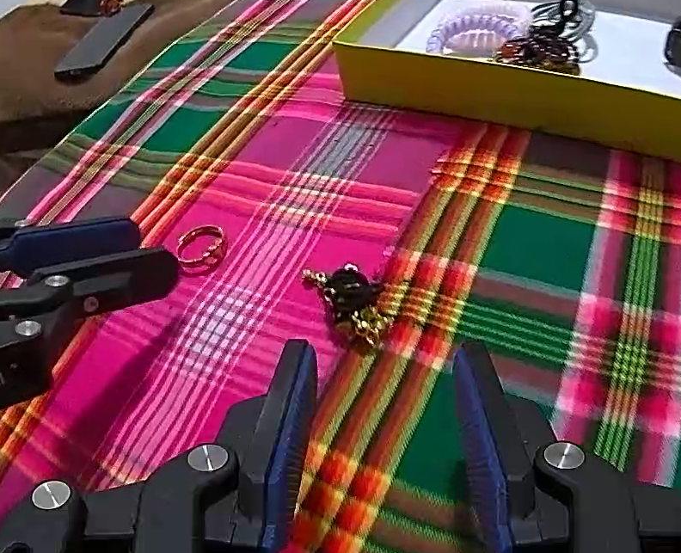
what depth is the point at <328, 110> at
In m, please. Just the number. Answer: 0.259
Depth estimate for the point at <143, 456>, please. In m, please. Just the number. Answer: 0.160
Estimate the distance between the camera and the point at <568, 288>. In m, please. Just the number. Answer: 0.164
